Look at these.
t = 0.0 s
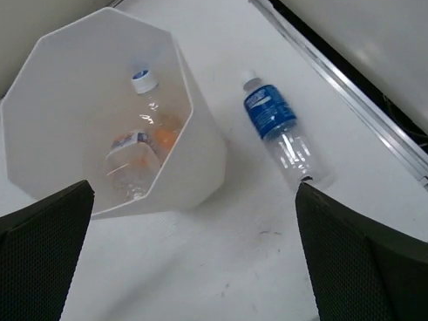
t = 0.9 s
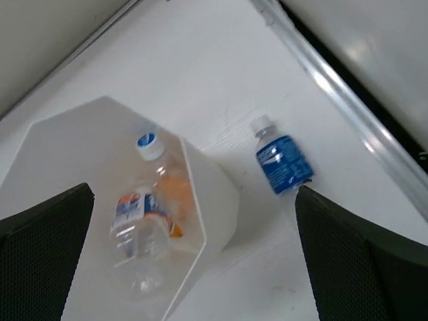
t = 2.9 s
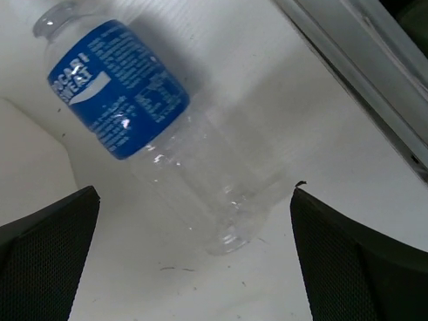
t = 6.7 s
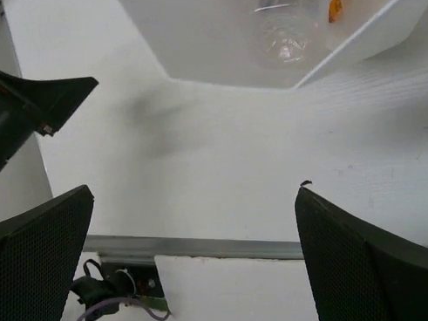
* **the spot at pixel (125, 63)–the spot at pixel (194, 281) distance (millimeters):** 438
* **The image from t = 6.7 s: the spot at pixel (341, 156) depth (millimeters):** 456
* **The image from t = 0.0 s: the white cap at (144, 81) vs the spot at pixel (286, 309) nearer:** white cap at (144, 81)
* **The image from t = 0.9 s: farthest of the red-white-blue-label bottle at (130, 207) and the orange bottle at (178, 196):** orange bottle
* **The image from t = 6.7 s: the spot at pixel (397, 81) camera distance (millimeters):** 399
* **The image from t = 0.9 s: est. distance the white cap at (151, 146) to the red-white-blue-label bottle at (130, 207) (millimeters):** 91
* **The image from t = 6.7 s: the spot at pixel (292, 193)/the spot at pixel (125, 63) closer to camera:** spot at pixel (292, 193)
